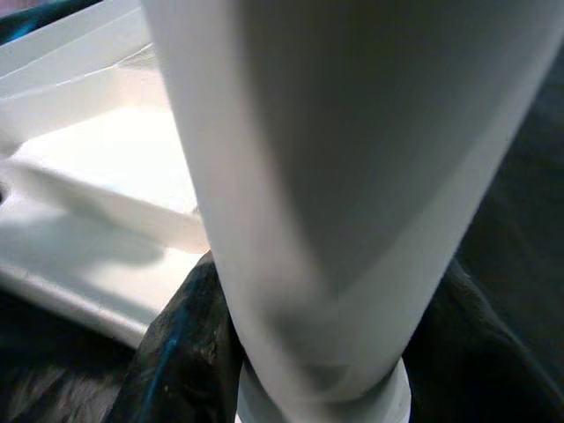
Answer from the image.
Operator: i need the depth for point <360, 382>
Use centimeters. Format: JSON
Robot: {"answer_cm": 6.0}
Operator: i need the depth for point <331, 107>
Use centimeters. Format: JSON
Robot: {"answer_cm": 3.9}
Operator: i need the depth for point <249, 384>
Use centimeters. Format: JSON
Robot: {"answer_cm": 6.9}
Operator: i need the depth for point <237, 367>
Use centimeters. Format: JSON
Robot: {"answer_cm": 6.5}
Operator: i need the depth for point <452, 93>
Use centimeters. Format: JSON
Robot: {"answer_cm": 4.0}
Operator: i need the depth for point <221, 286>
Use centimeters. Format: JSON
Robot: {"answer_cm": 6.4}
